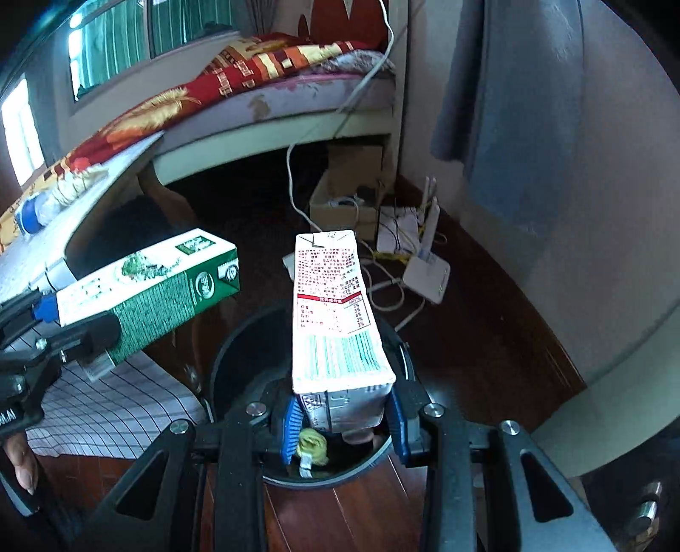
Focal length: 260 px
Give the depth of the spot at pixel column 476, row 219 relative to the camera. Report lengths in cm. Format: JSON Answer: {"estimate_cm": 63.0}
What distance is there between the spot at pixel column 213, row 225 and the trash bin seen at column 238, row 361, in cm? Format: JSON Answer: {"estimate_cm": 74.9}
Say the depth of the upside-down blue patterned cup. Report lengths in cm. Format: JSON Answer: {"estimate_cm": null}
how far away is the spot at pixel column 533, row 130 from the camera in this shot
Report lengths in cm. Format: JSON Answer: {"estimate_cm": 22.9}
